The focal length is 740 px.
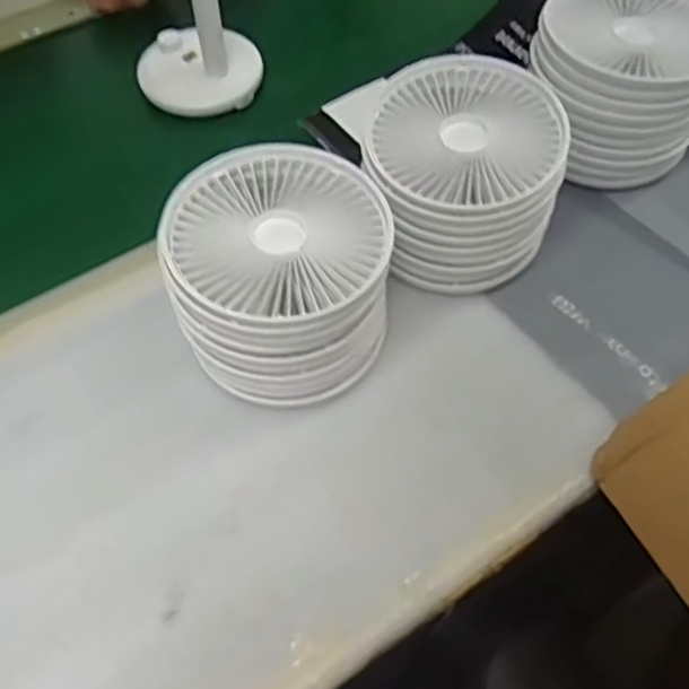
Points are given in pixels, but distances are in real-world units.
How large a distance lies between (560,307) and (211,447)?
0.26m

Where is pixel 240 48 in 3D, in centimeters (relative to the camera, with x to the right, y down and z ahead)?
(-9.6, -27.3, 67.9)

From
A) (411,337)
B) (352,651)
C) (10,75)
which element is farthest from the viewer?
(10,75)

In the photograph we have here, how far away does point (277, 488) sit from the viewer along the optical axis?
1.492ft

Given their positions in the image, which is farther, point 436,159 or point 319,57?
point 319,57

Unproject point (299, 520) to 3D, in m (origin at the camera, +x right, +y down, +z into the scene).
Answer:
(-0.027, 0.105, 0.443)

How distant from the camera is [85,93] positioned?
2.947ft

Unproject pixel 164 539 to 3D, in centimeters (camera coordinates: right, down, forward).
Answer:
(-10.8, 11.6, 44.1)

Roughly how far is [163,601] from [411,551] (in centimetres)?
14.6

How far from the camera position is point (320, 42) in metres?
0.91

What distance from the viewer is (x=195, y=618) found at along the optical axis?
0.41m

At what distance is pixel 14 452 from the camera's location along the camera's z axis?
47.0cm

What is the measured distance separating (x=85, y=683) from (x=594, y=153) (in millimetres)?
485

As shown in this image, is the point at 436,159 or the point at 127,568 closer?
the point at 127,568

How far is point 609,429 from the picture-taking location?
0.47 m

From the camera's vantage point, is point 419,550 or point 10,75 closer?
point 419,550

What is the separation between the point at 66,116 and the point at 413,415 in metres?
0.65

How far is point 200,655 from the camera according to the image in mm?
404

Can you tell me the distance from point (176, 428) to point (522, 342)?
0.786 ft

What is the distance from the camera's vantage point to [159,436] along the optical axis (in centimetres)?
47.2

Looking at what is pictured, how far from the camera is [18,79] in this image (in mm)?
859

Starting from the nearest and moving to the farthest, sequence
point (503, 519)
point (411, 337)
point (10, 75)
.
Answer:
point (503, 519)
point (411, 337)
point (10, 75)

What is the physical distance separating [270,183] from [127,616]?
27.0cm
